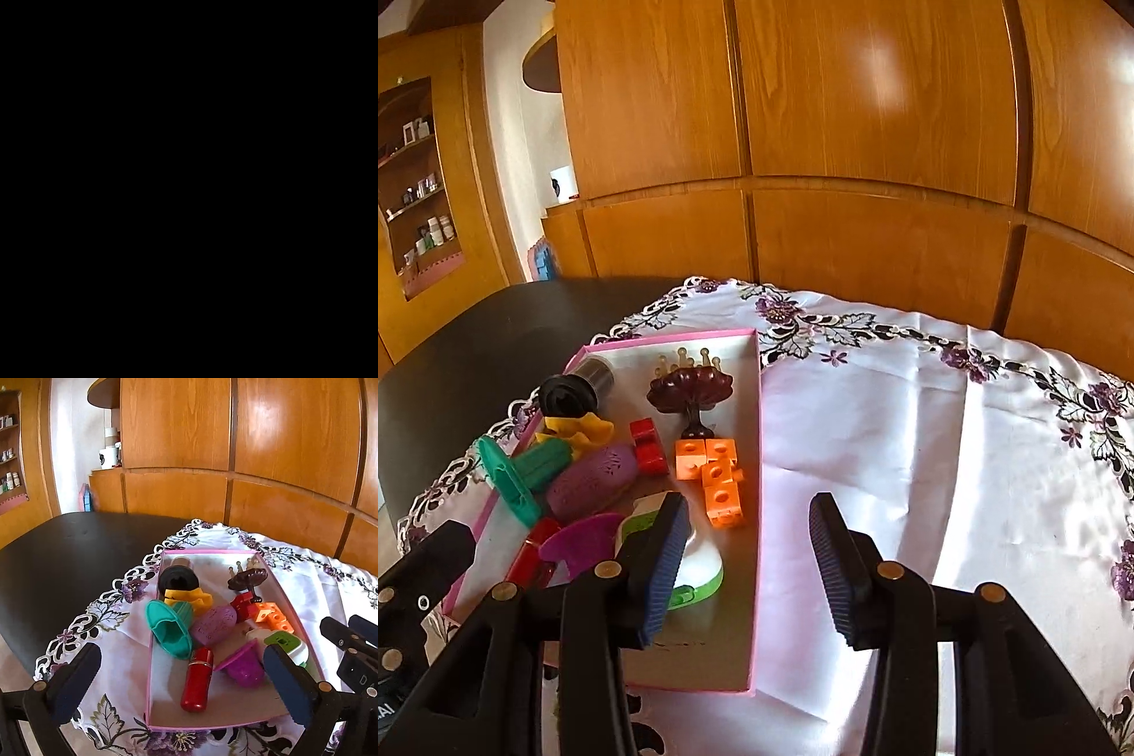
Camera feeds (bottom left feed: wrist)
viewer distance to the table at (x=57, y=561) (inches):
16
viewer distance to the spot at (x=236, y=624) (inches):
10
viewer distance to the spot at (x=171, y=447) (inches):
21
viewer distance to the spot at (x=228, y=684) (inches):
7
